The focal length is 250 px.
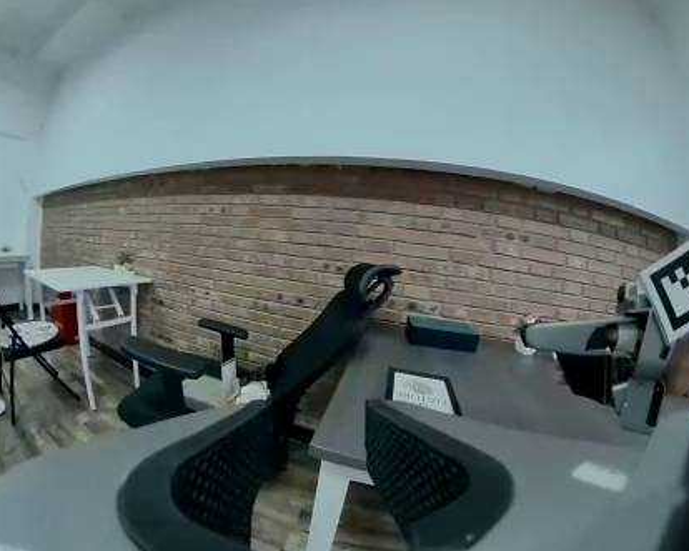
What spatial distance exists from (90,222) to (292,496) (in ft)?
7.83

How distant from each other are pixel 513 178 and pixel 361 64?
78.1 cm

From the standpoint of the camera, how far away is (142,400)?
596 mm

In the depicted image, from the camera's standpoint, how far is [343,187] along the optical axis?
3.562 ft

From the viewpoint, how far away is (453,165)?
88.9 cm

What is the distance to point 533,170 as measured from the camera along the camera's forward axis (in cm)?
82.3

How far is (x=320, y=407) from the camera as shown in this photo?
116.2 centimetres

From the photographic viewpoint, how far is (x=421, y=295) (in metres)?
1.05

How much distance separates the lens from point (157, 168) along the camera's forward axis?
1136 mm

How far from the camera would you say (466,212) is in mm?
1005

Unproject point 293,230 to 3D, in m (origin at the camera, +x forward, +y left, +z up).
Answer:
(1.135, 0.233, 0.210)

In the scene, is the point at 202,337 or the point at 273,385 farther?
the point at 202,337

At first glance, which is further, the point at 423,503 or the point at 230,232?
the point at 230,232

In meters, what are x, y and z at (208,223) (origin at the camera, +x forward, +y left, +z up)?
(1.217, 0.721, 0.284)

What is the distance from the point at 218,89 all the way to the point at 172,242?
892 millimetres

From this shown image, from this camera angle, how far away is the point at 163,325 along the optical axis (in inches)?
52.06

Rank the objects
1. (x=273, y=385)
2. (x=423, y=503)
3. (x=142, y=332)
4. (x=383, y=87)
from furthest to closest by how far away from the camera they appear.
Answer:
1. (x=142, y=332)
2. (x=383, y=87)
3. (x=273, y=385)
4. (x=423, y=503)

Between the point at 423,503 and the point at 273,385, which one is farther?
the point at 273,385

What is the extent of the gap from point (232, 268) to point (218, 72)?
1.07 meters

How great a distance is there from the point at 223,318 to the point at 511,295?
1.39 metres

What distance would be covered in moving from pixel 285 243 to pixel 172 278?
0.77m

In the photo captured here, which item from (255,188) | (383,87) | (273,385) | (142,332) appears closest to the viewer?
(273,385)

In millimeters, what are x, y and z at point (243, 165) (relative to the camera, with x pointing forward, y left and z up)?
(1113, 482, 543)
